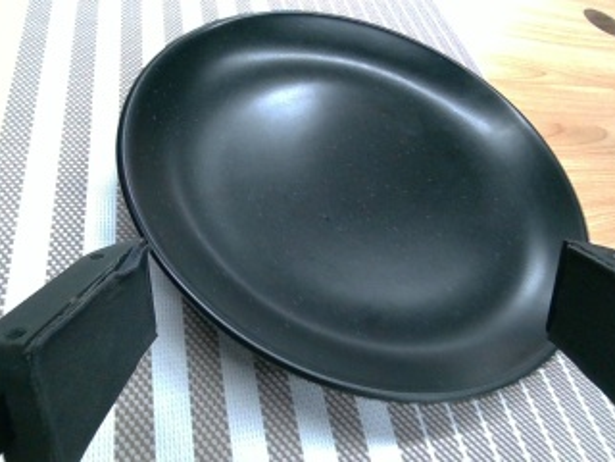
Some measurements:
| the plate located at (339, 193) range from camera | 19.8cm. |
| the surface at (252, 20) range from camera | 21.5cm. |
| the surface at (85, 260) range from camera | 7.6cm. |
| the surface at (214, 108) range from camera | 20.2cm. |
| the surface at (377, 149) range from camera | 22.0cm. |
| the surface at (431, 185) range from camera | 21.4cm. |
